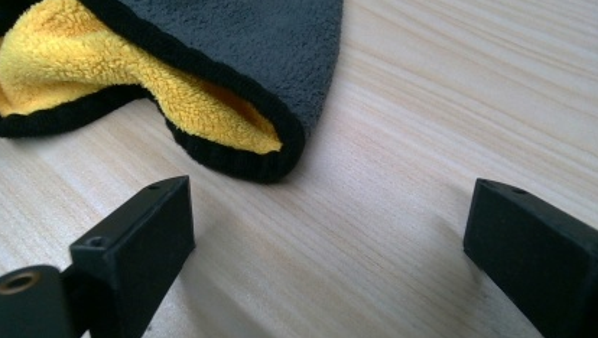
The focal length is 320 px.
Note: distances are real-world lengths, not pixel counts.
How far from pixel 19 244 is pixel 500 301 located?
149 mm

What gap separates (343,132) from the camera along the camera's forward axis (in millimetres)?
120

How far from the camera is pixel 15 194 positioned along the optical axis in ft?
0.35

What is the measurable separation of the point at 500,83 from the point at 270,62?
98 mm

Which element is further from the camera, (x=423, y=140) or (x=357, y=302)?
(x=423, y=140)

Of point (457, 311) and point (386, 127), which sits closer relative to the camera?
point (457, 311)

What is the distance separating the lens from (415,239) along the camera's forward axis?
0.10 m

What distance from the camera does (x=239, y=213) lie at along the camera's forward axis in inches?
4.08

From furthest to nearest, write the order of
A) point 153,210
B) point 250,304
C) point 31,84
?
point 31,84 → point 250,304 → point 153,210

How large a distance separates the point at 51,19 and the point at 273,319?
0.13 m

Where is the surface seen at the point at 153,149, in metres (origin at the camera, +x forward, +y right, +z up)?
(0.115, -0.054, 0.007)

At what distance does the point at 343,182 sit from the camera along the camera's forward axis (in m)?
0.11

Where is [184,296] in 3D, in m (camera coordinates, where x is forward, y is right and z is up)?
(0.091, -0.033, -0.037)

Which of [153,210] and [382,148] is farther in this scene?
[382,148]

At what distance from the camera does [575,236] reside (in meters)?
0.06

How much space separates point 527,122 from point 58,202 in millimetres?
175

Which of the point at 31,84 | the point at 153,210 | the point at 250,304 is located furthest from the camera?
the point at 31,84

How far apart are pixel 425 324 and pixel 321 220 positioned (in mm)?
42

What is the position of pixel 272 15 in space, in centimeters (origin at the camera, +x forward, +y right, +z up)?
(14.3, -1.2, 7.0)

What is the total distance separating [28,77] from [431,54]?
16.3 centimetres

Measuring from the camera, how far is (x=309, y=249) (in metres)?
0.10

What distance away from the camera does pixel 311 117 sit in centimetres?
11.9

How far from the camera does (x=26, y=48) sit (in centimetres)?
10.9
